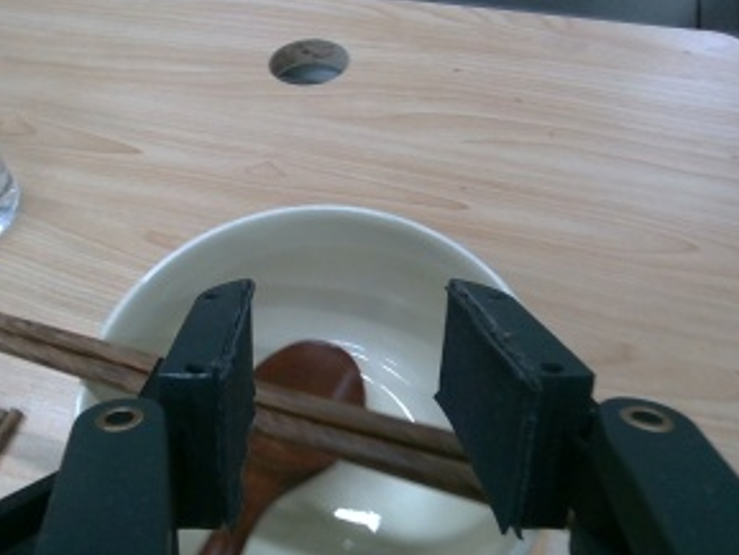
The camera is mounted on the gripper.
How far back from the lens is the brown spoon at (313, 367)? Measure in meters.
roughly 0.189 m
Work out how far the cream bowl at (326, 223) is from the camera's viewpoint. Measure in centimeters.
roughly 17.5 cm
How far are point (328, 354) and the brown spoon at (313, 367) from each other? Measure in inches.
roughly 0.3 in
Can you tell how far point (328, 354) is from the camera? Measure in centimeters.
roughly 19.5 cm
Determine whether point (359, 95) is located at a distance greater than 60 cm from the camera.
nope
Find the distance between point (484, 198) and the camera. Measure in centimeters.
roughly 27.5 cm
